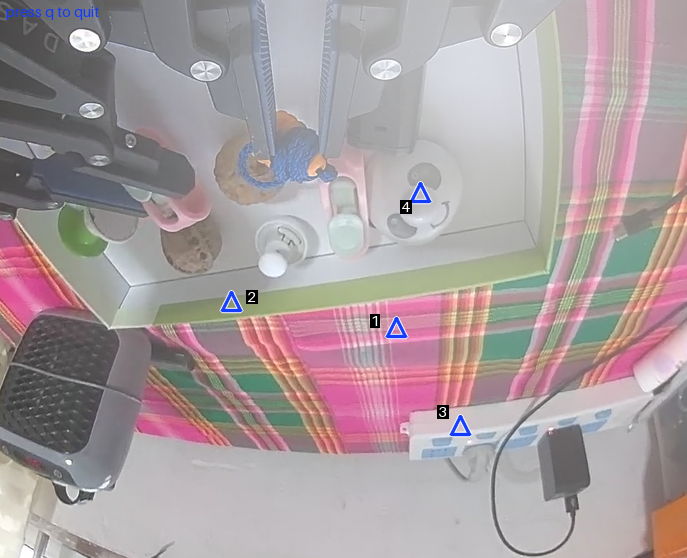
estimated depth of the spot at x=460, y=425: 320 millimeters
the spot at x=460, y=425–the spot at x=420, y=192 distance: 249 millimeters
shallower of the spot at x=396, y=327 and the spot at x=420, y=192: The spot at x=420, y=192
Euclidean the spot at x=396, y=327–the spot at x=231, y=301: 104 millimeters
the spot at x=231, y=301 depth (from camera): 194 millimeters
